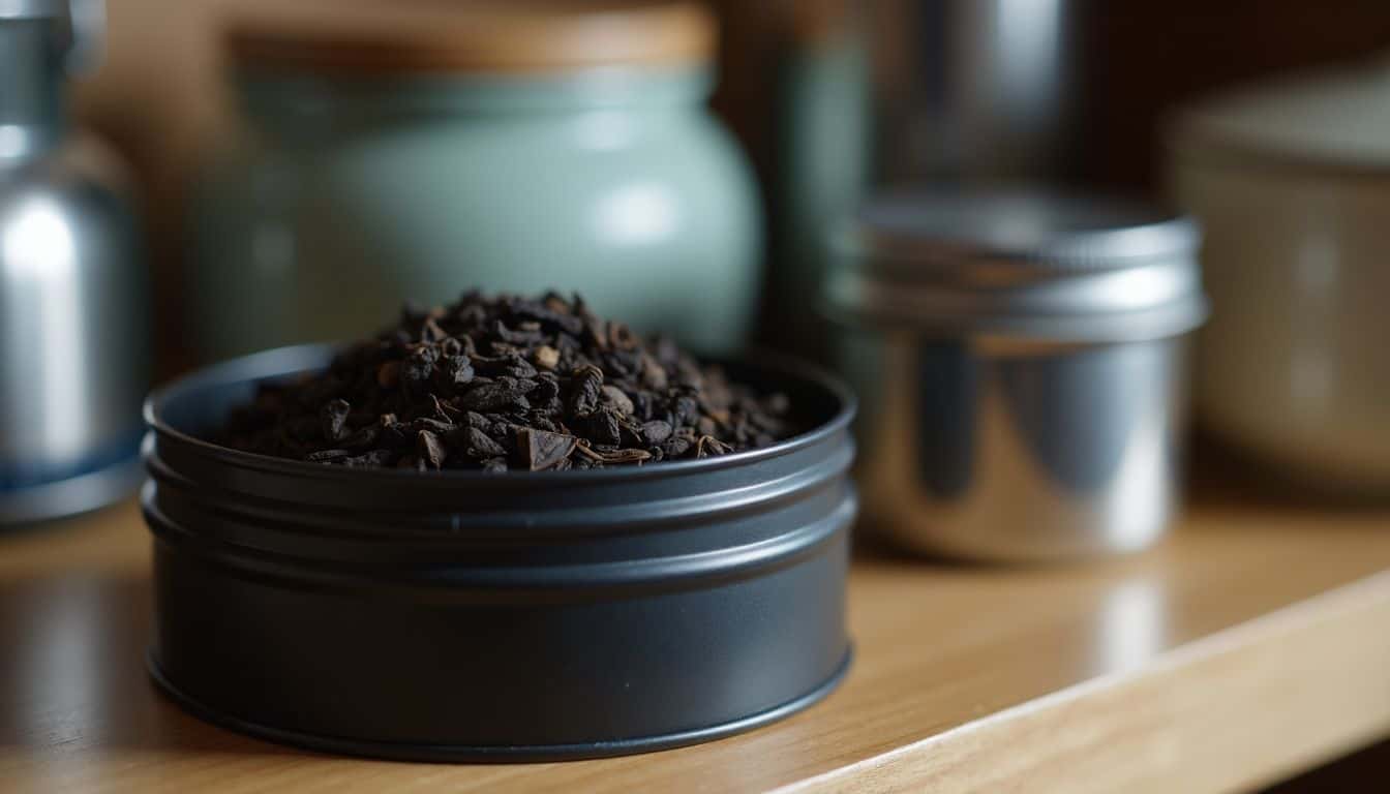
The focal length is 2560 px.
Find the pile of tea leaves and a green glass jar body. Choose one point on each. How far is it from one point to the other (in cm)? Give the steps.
Pile of tea leaves: pixel (506, 397), depth ≈ 39.5 cm
Green glass jar body: pixel (474, 206), depth ≈ 48.9 cm
Gap across the image ≈ 3.9 cm
Depth gap = 48.9 - 39.5 = 9.4 cm
Total distance = √(gap across the image² + depth gap²) = √(3.9² + 9.4²) = 10.2 cm
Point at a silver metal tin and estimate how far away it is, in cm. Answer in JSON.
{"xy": [1018, 370], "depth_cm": 46.1}
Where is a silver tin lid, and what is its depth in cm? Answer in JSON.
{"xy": [1018, 266], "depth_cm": 46.1}
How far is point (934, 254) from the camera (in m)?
0.47
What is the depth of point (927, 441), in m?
0.47
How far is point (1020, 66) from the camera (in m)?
0.54
